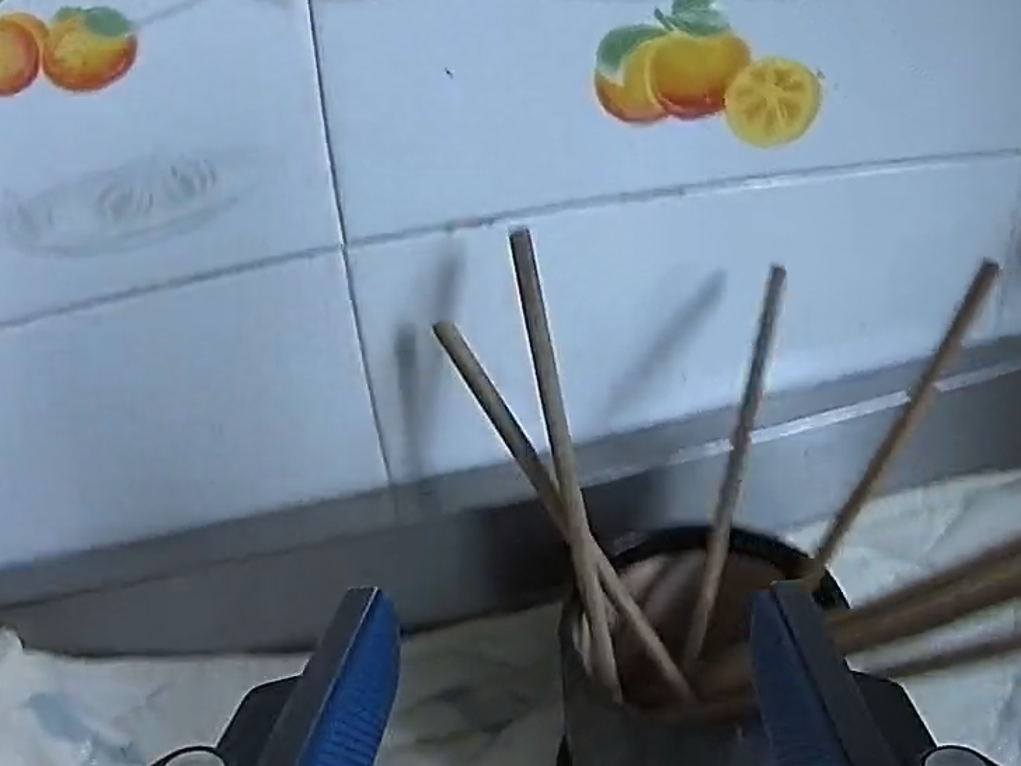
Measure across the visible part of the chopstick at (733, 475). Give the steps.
True size ≈ 16.9 cm
Edges: (689, 669), (782, 267)
Size in the image = sqrt((782 - 689)^2 + (669 - 267)^2) = 413 px
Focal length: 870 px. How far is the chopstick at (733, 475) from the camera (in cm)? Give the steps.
Depth = focal length * true size / size in the image = 870 * 16.9 / 413 = 35.6 cm
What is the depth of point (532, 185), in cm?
32.3
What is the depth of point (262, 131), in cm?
27.9
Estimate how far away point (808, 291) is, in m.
0.388
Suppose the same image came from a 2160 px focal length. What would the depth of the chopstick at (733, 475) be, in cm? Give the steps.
Depth = focal length * true size / size in the image = 2160 * 16.9 / 413 = 88.4 cm
